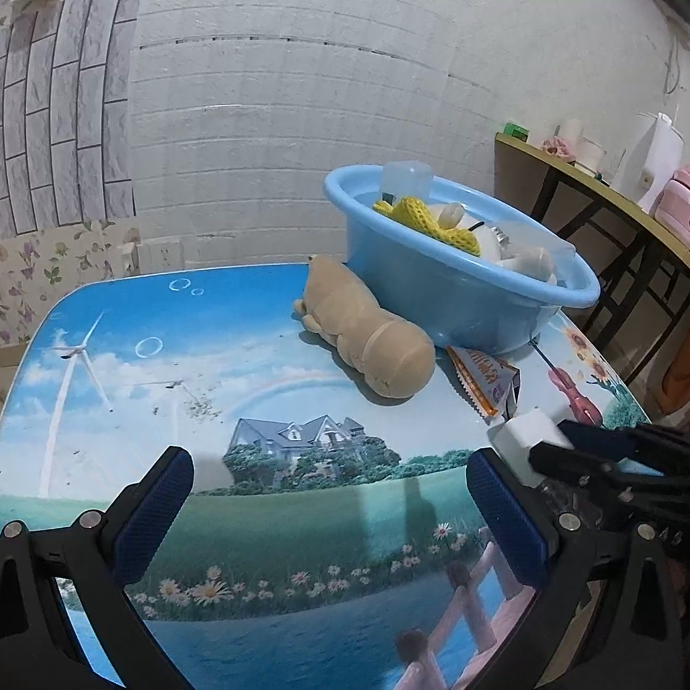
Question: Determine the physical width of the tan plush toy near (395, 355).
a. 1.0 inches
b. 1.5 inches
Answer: b

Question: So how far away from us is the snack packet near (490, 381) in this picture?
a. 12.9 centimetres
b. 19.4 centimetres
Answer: b

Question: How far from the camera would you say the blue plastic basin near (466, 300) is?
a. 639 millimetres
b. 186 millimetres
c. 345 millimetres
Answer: b

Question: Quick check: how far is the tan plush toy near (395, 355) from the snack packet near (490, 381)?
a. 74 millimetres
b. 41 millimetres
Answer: a

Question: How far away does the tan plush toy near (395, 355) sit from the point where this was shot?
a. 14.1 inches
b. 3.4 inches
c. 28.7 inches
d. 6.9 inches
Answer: d

